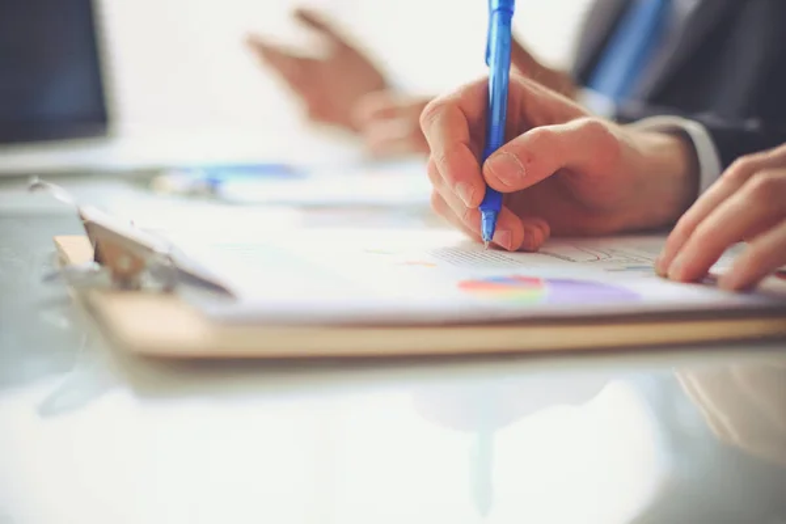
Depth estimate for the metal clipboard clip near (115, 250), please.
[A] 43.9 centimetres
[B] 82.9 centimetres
[A]
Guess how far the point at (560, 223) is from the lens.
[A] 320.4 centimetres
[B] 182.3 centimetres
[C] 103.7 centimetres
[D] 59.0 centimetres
[D]
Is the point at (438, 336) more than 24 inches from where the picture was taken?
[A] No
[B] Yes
[A]
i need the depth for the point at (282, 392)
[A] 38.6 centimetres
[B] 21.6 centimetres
[A]
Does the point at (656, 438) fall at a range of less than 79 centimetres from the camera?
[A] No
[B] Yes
[B]
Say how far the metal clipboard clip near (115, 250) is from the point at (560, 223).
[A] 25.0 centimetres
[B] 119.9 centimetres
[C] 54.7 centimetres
[A]
